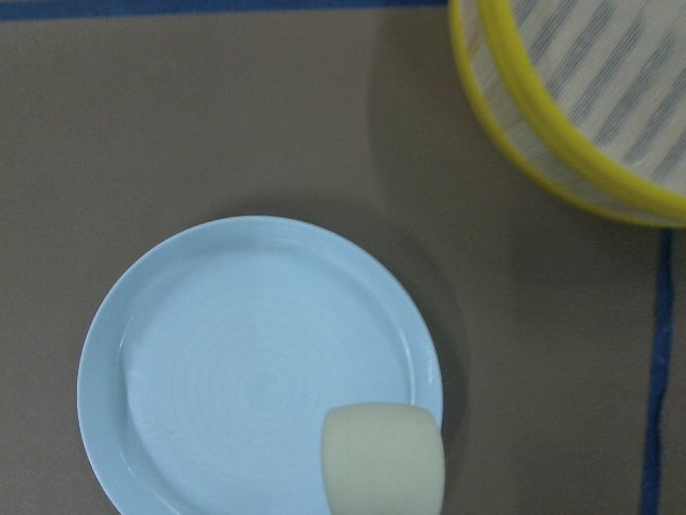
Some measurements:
* **more distant: the point at (378, 370) or the point at (493, 27):** the point at (378, 370)
* **Distance (the point at (293, 370), the point at (378, 370)):** 48 millimeters
* **distance from the point at (420, 120) to the point at (493, 27):** 72 millimeters
* **the point at (173, 248) depth (from camera):** 270 millimeters
* **measured depth of the point at (420, 120):** 281 millimeters
* **measured distance the point at (173, 248) to the point at (249, 101):** 94 millimeters
